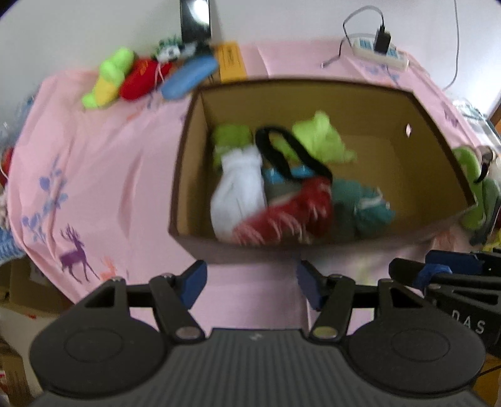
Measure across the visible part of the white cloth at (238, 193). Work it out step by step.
Physical span ≈ 5.1 cm
Edge pixels: (212, 196), (264, 191)
Apparent span = √((264 − 212)² + (196 − 191)²) = 52 px
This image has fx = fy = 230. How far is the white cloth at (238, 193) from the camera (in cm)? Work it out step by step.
Distance = focal length × physical span ÷ apparent span = 230 × 5.1 ÷ 52 = 22.6 cm
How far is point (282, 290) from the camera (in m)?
0.25
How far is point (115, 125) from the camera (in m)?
0.40
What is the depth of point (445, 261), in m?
0.14
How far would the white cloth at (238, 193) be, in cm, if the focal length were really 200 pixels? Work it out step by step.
Distance = focal length × physical span ÷ apparent span = 200 × 5.1 ÷ 52 = 19.6 cm
